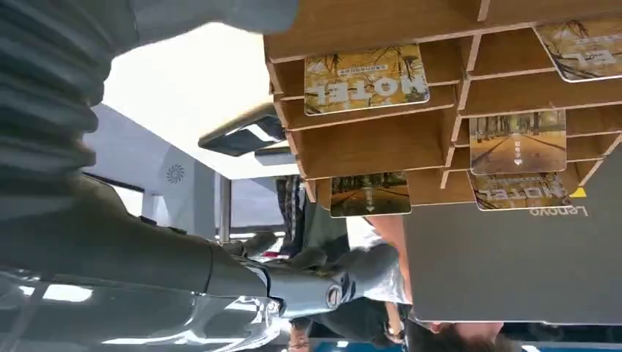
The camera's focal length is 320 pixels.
What's the z-distance of the surface at (317, 53) from the camera?
(1) 4.2 cm (2) 6.5 cm (3) 15.7 cm (4) 10.1 cm
(3) 15.7 cm
I'd like to know which is nearer the camera: the surface at (532, 20) or the surface at (487, 155).
(1) the surface at (487, 155) (2) the surface at (532, 20)
(2) the surface at (532, 20)
Please tell me the depth of the surface at (472, 32) as seen from the camera.
(1) 14.5 cm (2) 29.9 cm (3) 61.8 cm
(1) 14.5 cm
